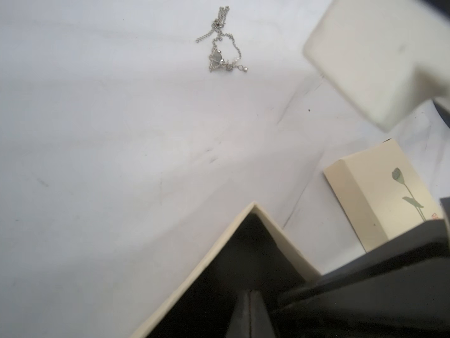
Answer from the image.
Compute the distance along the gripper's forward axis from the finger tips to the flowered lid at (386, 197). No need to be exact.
8 cm
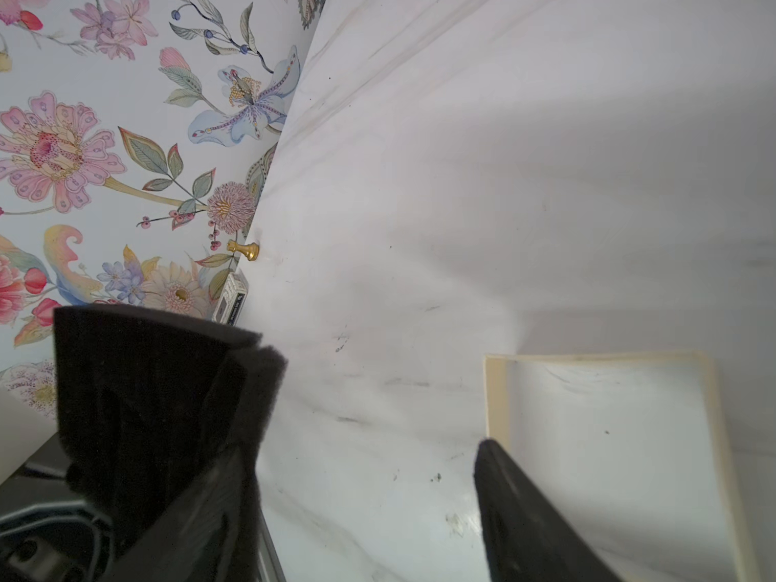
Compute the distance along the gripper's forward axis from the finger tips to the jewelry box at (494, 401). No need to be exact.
9 cm
